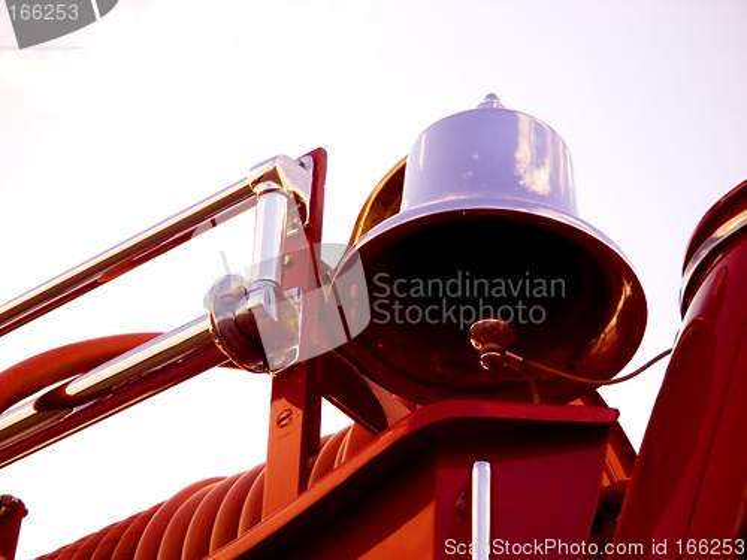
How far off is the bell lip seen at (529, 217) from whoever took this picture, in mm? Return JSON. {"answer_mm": 1575}
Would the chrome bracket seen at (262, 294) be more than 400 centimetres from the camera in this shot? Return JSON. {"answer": false}
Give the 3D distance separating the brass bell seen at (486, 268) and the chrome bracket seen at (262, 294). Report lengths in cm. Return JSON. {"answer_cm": 25.9}
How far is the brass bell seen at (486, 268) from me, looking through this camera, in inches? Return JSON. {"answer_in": 68.6}
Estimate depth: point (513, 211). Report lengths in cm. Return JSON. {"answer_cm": 157.0}
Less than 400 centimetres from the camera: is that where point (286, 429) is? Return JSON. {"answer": true}
